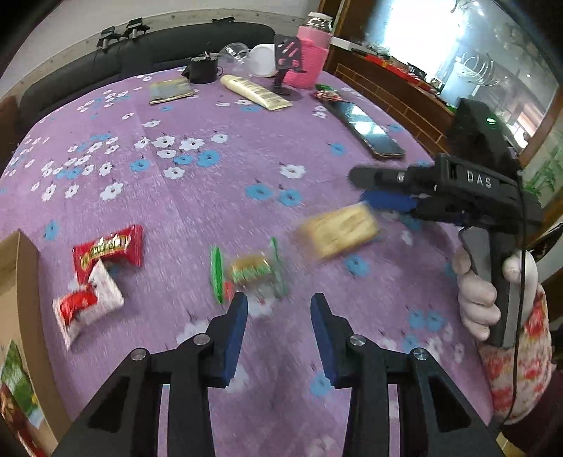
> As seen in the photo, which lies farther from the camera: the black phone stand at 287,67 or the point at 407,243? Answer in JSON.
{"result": "black phone stand at 287,67"}
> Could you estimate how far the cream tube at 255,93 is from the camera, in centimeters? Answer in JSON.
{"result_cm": 27.8}
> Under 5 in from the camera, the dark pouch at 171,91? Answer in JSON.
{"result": false}
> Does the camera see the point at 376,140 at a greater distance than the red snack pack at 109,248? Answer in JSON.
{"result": true}
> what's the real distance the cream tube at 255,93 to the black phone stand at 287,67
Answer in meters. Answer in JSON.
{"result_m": 0.089}
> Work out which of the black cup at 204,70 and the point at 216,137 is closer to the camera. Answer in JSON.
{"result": "point at 216,137"}
